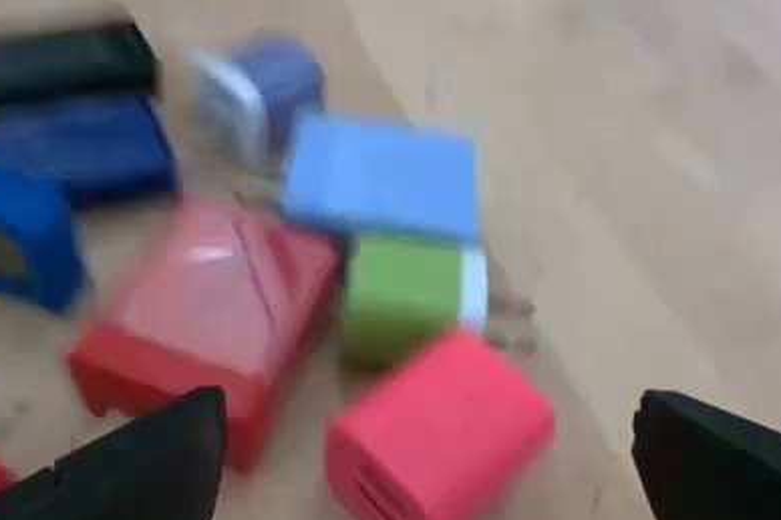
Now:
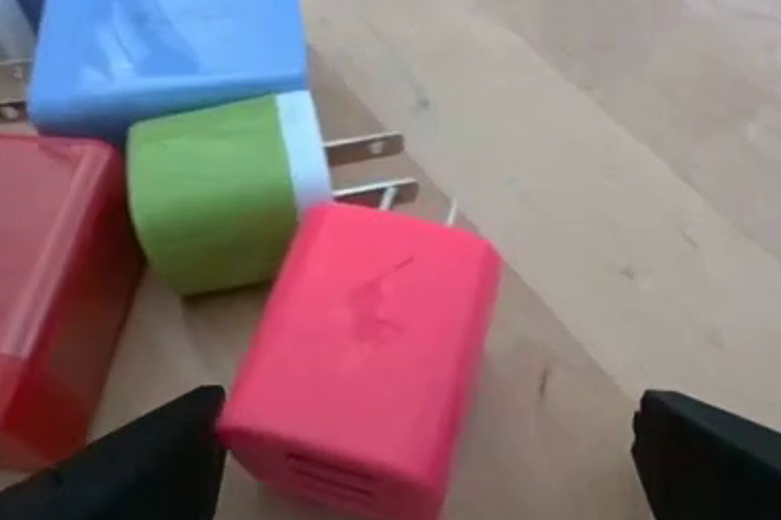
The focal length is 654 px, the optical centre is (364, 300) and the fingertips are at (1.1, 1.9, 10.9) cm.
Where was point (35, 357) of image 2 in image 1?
[272, 384]
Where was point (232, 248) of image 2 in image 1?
[402, 343]
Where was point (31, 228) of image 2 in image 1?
[281, 294]
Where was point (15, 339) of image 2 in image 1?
[265, 368]
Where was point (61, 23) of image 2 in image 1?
[311, 153]
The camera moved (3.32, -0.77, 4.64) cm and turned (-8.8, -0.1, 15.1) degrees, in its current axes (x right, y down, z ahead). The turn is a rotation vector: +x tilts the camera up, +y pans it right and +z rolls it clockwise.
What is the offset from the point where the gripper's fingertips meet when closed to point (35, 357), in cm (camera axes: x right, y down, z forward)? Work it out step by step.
Same point in image 1: (272, 384)
Lens distortion: small
Corrected for the turn = (272, 384) rotated by (8.8, 0.1, -15.1) degrees = (286, 305)
Parallax in x = 286 - 35 = 251 px
Pixels from centre = 286 - 364 = -78 px
Depth = (focal length * move right - pixels from centre * move ahead) / parallax = (654 * 3.32 - (-78) * 4.64) / 251 = (2171.28 - (-361.92)) / 251 = 2533.2 / 251 = 10.1 cm
Right of the camera = (x - centre x) * depth / focal length = (35 - 364) * 10.1 / 654 = -5.1 cm
Down from the camera = (y - centre y) * depth / focal length = (357 - 300) * 10.1 / 654 = 0.9 cm
From the fingertips = (right, down, depth) - fingertips = (-5.1, 0.9, 10.1) - (1.1, 1.9, 10.9) = (-6.2, -1.0, -0.8) cm
Would closing now pinch that exact spot? no
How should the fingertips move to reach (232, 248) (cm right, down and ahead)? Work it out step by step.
Same point in image 1: (402, 343)
Lens distortion: small
Corrected for the turn = (402, 343) rotated by (8.8, 0.1, -15.1) degrees = (400, 232)
Parallax in x = 400 - 232 = 168 px
Pixels from centre = 400 - 364 = 36 px
Depth = (focal length * move right - pixels from centre * move ahead) / parallax = (654 * 3.32 - 36 * 4.64) / 168 = (2171.28 - 167.04) / 168 = 2004.24 / 168 = 11.9 cm
Right of the camera = (x - centre x) * depth / focal length = (232 - 364) * 11.9 / 654 = -2.4 cm
Down from the camera = (y - centre y) * depth / focal length = (248 - 300) * 11.9 / 654 = -0.9 cm
From the fingertips = (right, down, depth) - fingertips = (-2.4, -0.9, 11.9) - (1.1, 1.9, 10.9) = (-3.5, -2.8, 1.0) cm
Would closing now pinch that exact spot? no
